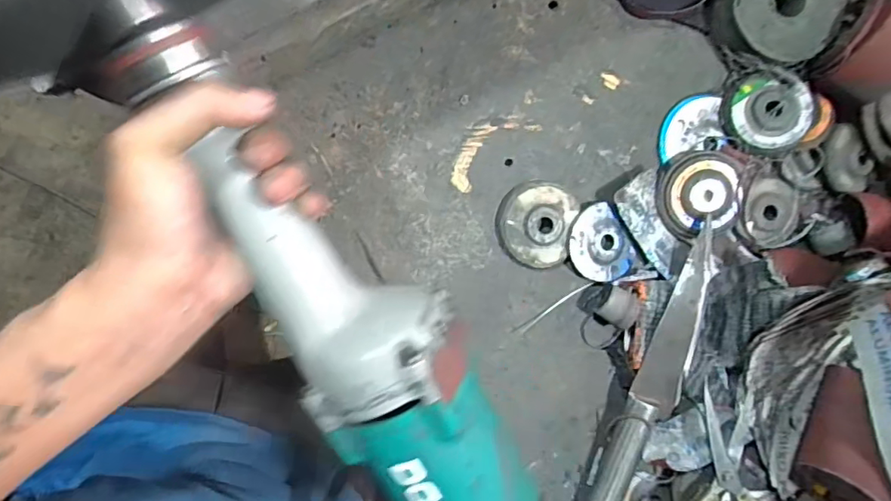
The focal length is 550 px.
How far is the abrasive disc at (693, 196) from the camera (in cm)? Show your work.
Opposite edges: (687, 153), (687, 241)
Physical size ≈ 8.5 cm
Apparent size = 241 - 153 = 88 px
Distance = focal length × physical size / apparent size = 550 × 8.5 / 88 = 53.1 cm
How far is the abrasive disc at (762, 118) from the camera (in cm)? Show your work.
Opposite edges: (719, 114), (816, 114)
Physical size ≈ 9.3 cm
Apparent size = 816 - 719 = 97 px
Distance = focal length × physical size / apparent size = 550 × 9.3 / 97 = 52.7 cm
